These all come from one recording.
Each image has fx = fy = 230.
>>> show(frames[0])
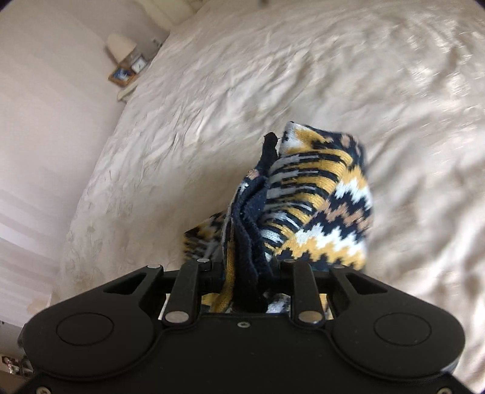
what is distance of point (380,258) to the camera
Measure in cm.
20.8 cm
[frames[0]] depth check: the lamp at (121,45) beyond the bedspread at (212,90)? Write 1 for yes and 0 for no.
1
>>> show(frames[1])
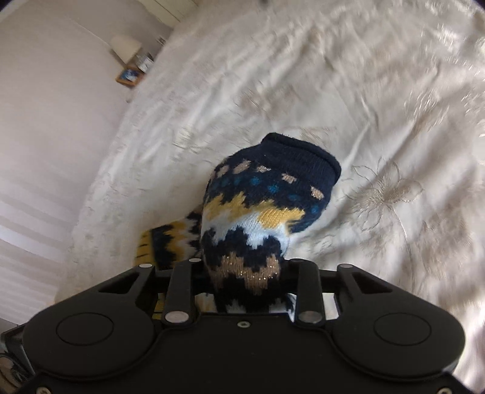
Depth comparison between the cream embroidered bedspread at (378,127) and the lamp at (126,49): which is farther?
The lamp
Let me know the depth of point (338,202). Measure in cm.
18.9 cm
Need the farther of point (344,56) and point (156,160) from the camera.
Point (156,160)
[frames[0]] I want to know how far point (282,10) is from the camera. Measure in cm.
57.9 cm
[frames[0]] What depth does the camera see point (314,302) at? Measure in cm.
6.3 cm
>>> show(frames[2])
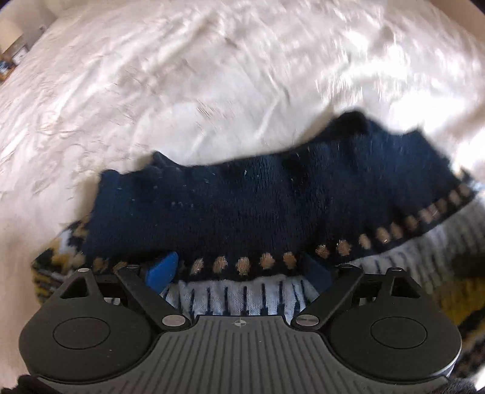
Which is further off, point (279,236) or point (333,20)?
Point (333,20)
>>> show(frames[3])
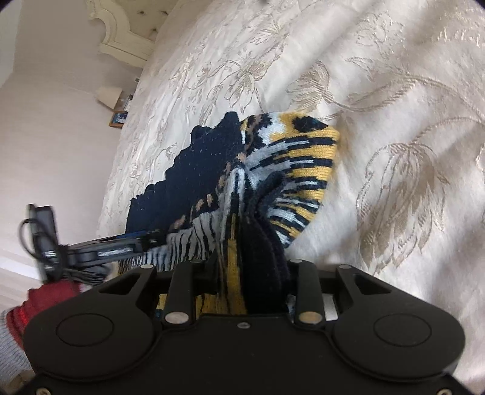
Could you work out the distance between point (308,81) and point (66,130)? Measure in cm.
202.2 cm
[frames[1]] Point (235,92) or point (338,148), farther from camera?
Point (235,92)
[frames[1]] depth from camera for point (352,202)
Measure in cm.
18.1 cm
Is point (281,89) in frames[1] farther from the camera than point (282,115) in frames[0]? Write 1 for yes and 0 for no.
0
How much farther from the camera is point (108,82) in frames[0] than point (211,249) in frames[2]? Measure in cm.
123.9 cm
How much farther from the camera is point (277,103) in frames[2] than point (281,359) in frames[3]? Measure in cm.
14.9 cm
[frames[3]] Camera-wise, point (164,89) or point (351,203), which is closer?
Point (351,203)
